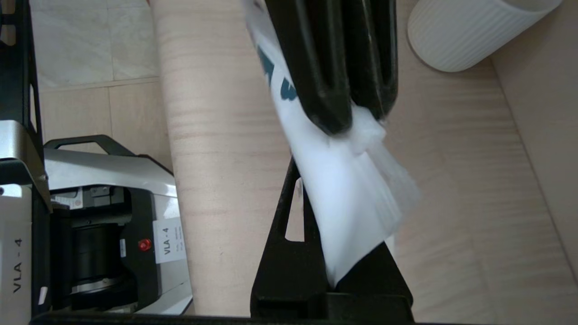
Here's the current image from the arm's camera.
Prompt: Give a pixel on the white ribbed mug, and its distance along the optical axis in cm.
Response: x=469, y=31, 26.3 cm

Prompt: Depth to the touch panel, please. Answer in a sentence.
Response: There isn't a touch panel in this view.

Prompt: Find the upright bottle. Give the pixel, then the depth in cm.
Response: This image doesn't seem to have an upright bottle in it.

